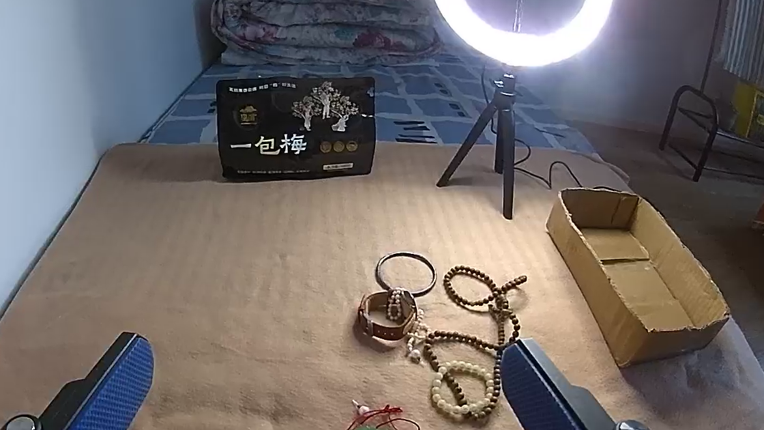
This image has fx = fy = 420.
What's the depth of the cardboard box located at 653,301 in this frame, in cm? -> 40.4cm.
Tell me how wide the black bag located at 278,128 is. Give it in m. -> My estimate is 0.149m.
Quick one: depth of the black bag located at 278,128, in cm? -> That's 60.3cm.
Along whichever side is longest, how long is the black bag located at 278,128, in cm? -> It's 23.4cm long.
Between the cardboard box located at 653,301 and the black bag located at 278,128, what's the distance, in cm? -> Best guess: 57.5cm.
